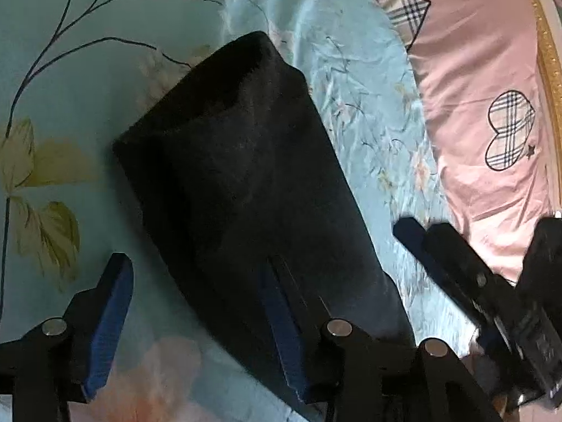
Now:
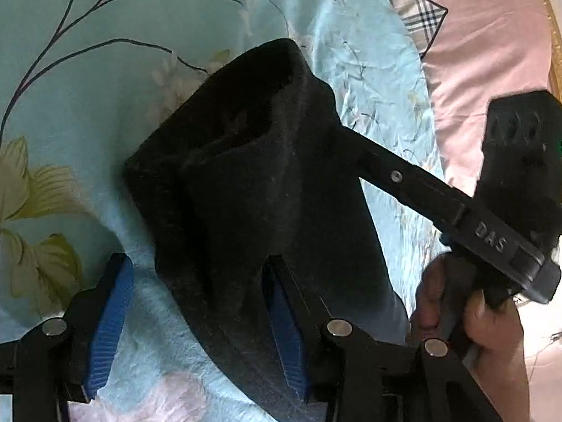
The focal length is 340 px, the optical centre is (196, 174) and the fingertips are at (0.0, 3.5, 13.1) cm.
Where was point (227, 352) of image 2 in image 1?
[219, 319]
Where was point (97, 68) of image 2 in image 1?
[90, 62]
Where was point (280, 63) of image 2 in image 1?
[250, 54]
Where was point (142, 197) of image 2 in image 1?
[131, 169]
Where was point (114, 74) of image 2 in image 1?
[106, 68]
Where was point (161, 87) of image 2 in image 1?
[147, 79]
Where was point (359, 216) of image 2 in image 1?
[342, 197]
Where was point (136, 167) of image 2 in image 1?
[125, 141]
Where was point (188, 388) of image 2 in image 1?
[181, 352]
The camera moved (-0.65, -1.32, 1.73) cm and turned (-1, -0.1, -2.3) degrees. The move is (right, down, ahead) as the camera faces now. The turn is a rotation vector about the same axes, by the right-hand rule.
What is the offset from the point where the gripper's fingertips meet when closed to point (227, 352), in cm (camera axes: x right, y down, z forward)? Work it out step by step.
Same point in image 1: (219, 319)
Lens distortion: too large to triangulate
Depth: about 11.3 cm
Right of the camera: about 1.1 cm
Down from the camera: about 6.6 cm
From the fingertips = (right, down, depth) - fingertips = (1.1, 6.6, 11.3) - (0.0, 3.5, 13.1) = (1.1, 3.1, -1.8) cm
Between the fingers? no
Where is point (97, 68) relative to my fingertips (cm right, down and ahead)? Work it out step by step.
Same point in image 1: (90, 62)
Lens distortion: too large to triangulate
Depth: about 12.3 cm
Right of the camera: about -3.8 cm
Down from the camera: about -4.1 cm
From the fingertips = (right, down, depth) - fingertips = (-3.8, -4.1, 12.3) - (0.0, 3.5, 13.1) = (-3.8, -7.6, -0.8) cm
Between the fingers? no
